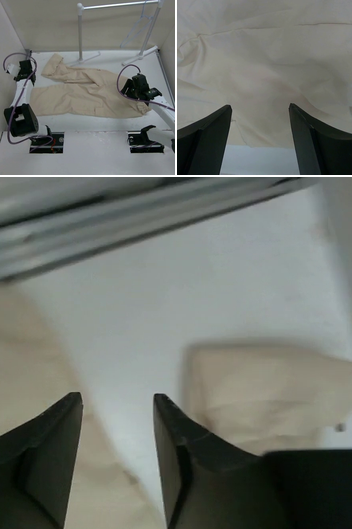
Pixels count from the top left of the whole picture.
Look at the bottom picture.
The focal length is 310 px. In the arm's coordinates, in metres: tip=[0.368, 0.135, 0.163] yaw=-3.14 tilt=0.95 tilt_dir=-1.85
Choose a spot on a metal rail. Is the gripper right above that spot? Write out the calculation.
Metal rail: pixel (76, 226)
Where the gripper would land: (69, 385)
Gap right in the picture: about 0.007 m
Gap up in the picture: about 0.147 m
Picture right, in the arm's axes = (cos(yaw), sin(yaw)) = (cos(-3.14), sin(-3.14)) = (-1.000, -0.002)
Picture up, in the arm's axes = (-sin(yaw), cos(yaw)) = (0.002, -1.000)
Move = gap right * picture right + gap up * picture up = 0.007 * (-1.000, -0.002) + 0.147 * (0.002, -1.000) = (-0.007, -0.147) m
Target = tip + move = (0.368, 0.135) + (-0.007, -0.147) = (0.361, -0.012) m
Length of the move = sqrt((-0.007)^2 + (-0.147)^2) = 0.147 m
Lined up (within 0.02 m)? 0.147 >= 0.02, so no
